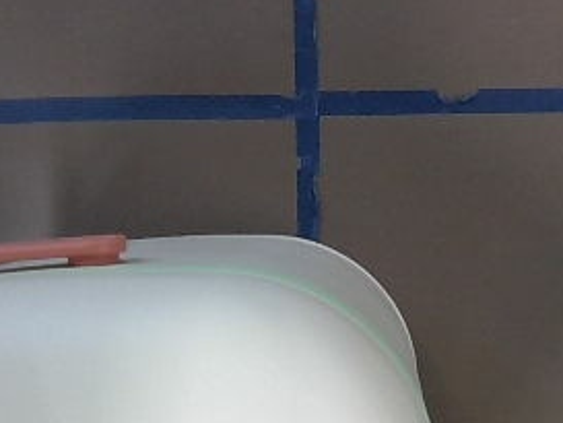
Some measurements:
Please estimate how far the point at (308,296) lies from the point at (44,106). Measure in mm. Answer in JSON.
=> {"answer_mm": 212}
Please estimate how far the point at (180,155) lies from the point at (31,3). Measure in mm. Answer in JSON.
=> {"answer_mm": 88}
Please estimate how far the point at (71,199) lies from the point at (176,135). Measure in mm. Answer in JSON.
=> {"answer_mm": 54}
